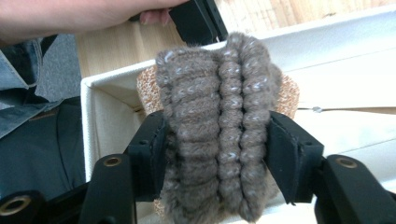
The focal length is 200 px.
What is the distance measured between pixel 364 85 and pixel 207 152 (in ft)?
0.729

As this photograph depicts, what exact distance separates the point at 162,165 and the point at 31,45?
234 mm

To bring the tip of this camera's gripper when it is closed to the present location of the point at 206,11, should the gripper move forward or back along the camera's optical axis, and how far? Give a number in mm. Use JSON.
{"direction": "forward", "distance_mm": 50}

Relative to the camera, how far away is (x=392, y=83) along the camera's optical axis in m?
0.217

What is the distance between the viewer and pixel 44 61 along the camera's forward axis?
32.79 inches

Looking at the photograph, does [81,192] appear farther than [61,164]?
No

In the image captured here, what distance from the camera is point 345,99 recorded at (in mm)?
213

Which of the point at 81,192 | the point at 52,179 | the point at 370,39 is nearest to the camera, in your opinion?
the point at 81,192

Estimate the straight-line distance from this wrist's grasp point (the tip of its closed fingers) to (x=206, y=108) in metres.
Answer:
0.027

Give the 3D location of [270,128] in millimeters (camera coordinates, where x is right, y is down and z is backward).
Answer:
(32, 7, -88)

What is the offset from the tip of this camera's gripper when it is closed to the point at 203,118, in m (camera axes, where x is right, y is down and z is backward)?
(-0.006, -0.004, 0.026)

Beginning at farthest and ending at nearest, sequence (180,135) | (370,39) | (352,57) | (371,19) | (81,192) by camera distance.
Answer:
(352,57)
(370,39)
(371,19)
(180,135)
(81,192)

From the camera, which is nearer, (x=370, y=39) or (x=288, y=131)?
(x=288, y=131)

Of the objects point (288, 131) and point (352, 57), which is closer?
point (288, 131)

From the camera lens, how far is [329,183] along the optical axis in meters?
0.062

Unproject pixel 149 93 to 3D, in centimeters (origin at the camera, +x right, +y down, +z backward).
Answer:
(-2.5, -0.9, -10.5)

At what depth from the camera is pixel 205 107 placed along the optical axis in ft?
0.285

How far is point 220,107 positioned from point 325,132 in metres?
0.169

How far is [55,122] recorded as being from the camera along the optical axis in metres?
0.302

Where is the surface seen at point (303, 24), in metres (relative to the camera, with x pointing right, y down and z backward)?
(0.068, -0.056, -0.129)

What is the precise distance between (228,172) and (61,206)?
0.197ft

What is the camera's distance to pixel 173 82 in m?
0.088

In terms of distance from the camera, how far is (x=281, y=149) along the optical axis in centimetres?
8.0

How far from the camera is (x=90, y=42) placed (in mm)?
231

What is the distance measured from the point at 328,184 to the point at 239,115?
0.133 feet

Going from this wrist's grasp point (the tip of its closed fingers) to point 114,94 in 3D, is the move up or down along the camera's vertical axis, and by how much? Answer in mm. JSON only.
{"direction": "up", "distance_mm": 19}

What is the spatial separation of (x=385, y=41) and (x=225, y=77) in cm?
20.2
